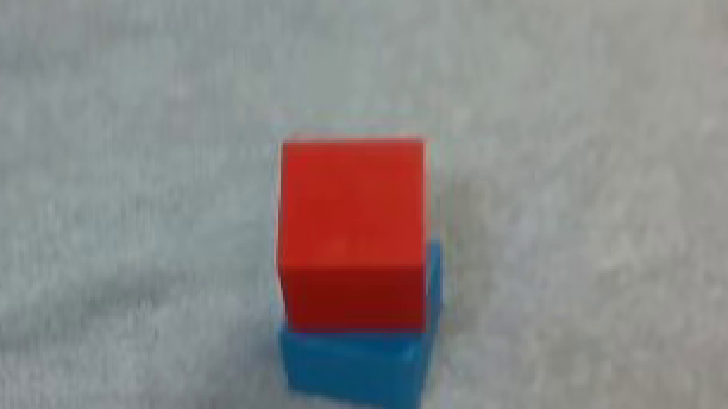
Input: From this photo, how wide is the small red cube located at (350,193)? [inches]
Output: The small red cube located at (350,193) has a width of 1.5 in.
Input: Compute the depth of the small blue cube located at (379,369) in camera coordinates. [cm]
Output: The small blue cube located at (379,369) sits 41.5 cm from the camera.
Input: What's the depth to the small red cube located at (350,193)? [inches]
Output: Measured from the camera, the small red cube located at (350,193) is 15.3 in away.
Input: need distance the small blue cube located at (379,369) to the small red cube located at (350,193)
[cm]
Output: In the real scene, the small blue cube located at (379,369) and the small red cube located at (350,193) are separated by 5.7 cm, point to point.
